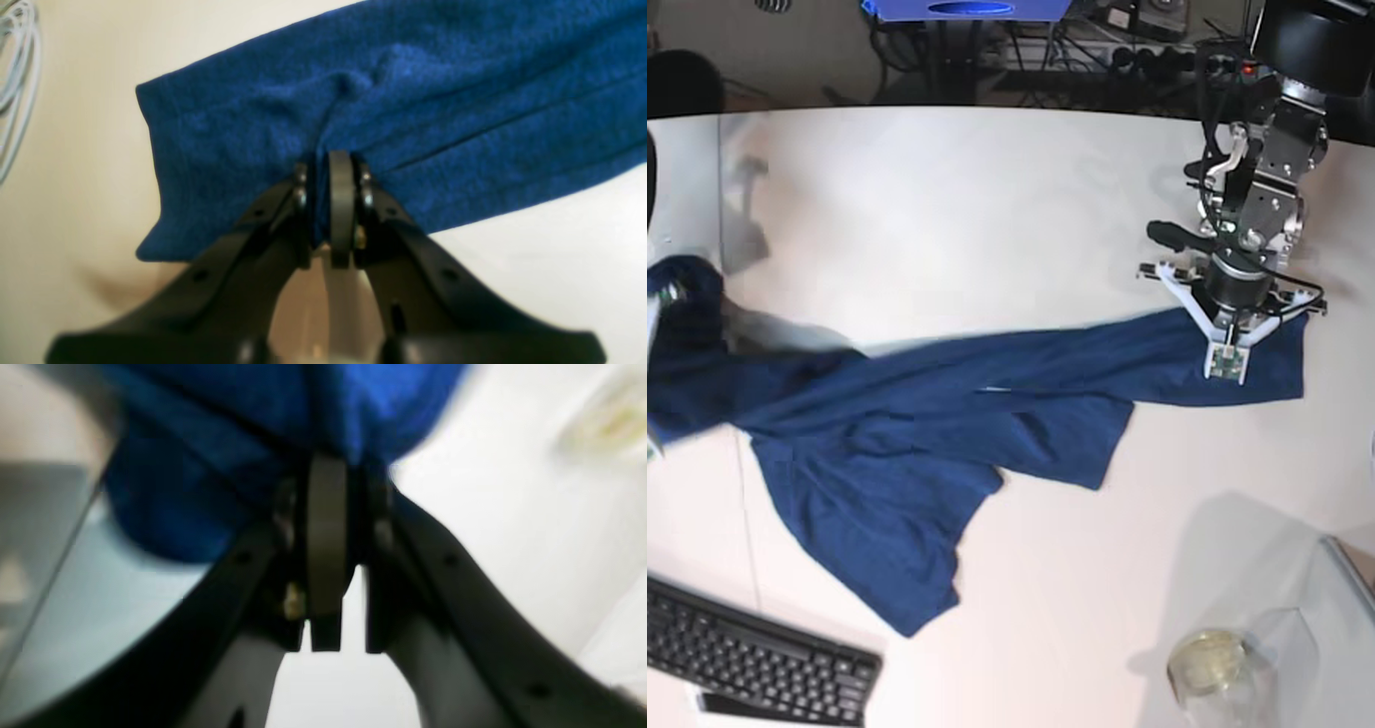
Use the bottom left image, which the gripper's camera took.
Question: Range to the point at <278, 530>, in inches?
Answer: Close to 3.7 inches.

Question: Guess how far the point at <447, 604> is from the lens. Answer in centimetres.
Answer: 7.0 centimetres.

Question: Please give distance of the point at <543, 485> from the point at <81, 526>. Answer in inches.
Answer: Looks like 13.1 inches.

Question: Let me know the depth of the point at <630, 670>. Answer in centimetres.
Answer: Its depth is about 52.6 centimetres.

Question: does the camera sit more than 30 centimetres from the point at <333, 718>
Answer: yes

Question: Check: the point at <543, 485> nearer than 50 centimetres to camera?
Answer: yes

